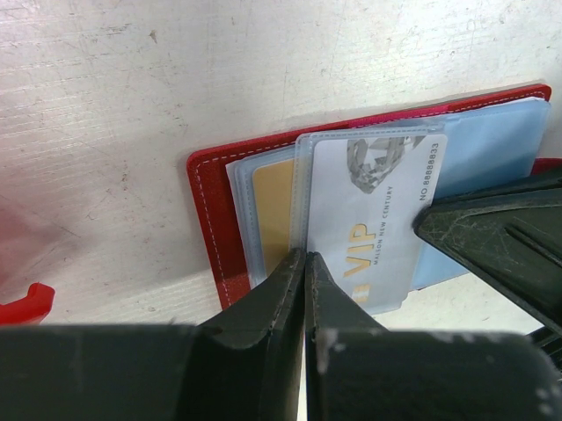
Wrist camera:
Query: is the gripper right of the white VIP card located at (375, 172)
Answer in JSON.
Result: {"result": false}
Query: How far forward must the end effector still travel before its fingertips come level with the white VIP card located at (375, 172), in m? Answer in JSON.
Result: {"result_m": 0.023}
